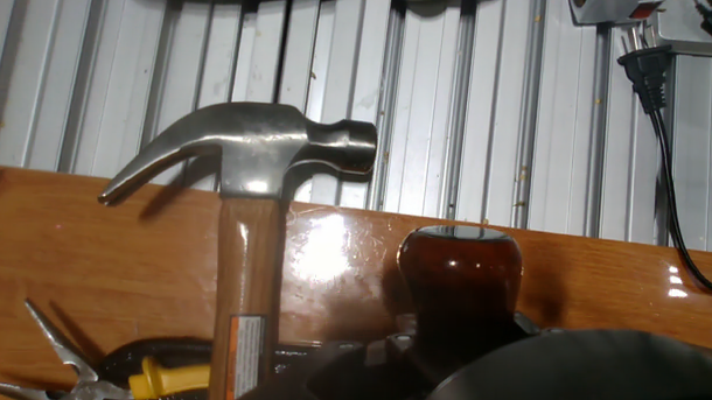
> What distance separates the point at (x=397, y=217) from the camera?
About 31.9 cm from the camera.
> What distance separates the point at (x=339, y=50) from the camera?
About 33.5 cm from the camera.
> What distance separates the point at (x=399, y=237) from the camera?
About 31.7 cm from the camera.
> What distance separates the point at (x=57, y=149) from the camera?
About 31.8 cm from the camera.
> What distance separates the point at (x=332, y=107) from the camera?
About 33.1 cm from the camera.
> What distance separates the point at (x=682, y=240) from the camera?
About 32.0 cm from the camera.
